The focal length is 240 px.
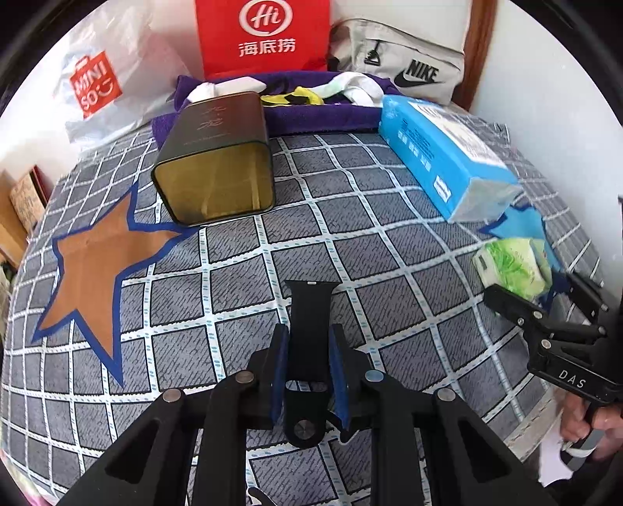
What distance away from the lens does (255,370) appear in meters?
0.082

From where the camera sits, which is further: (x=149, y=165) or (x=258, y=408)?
(x=149, y=165)

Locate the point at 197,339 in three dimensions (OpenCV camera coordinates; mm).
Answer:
(-62, 39, 122)

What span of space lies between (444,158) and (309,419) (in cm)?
20.9

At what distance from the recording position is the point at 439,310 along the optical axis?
0.138 m

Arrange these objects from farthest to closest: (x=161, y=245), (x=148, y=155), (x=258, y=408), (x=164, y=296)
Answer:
(x=148, y=155) → (x=161, y=245) → (x=164, y=296) → (x=258, y=408)

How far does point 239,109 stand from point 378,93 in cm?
21.8

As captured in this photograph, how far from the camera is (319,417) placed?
0.103 metres

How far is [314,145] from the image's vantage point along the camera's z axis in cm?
22.8

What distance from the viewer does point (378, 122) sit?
0.241m

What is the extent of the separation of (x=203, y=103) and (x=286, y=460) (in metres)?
0.275

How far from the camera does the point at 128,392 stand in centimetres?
10.0

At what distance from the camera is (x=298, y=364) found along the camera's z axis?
0.375 feet

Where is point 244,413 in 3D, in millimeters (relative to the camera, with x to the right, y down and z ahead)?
(-20, 44, 63)

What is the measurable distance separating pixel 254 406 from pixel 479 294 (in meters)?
0.167

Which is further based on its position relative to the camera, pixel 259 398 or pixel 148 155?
pixel 148 155

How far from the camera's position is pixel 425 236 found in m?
0.170

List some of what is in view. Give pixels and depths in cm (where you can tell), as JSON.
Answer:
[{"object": "green pack", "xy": [514, 269]}, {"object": "purple cloth", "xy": [312, 117], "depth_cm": 22.3}, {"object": "dark tin", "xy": [214, 156], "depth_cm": 12.5}, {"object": "black watch strap", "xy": [310, 311], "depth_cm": 13.0}, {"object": "checked bedsheet", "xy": [234, 273], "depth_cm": 14.7}]
